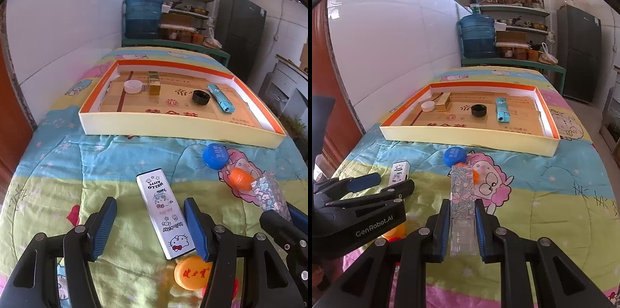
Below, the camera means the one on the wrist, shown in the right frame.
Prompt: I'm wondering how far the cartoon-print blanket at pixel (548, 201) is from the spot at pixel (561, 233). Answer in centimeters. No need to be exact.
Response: 4 centimeters

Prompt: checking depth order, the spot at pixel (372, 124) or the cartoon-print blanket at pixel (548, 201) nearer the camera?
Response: the cartoon-print blanket at pixel (548, 201)

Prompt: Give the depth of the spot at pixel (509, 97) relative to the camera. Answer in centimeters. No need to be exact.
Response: 34 centimeters

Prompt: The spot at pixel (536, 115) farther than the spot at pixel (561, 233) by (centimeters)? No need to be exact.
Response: 15 centimeters

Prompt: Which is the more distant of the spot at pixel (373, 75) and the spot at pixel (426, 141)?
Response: the spot at pixel (373, 75)

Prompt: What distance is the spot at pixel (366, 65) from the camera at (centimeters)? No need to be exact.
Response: 25 centimeters

